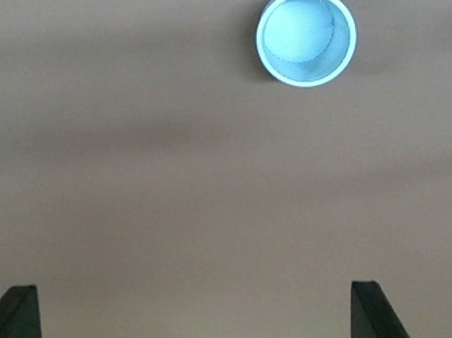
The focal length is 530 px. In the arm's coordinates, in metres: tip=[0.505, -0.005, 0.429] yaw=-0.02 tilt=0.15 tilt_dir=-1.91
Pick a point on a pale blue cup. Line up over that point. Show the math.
Pale blue cup: at (305, 37)
Where the gripper would land: (236, 53)
Offset right in the picture ≈ 0.076 m
Offset up in the picture ≈ 0.017 m
Picture right, in the arm's axes = (cos(yaw), sin(yaw)) = (cos(-0.02), sin(-0.02)) = (1.000, -0.020)
Picture up, in the arm's axes = (-sin(yaw), cos(yaw)) = (0.020, 1.000)
Move = offset right × picture right + offset up × picture up = 0.076 × (1.000, -0.020) + 0.017 × (0.020, 1.000) = (0.076, 0.015) m
Target = tip + move = (0.505, -0.005) + (0.076, 0.015) = (0.581, 0.010) m
Length of the move = √(0.076² + 0.015²) = 0.077 m
Lined up already (within 0.02 m)? 0.077 ≥ 0.02, so no
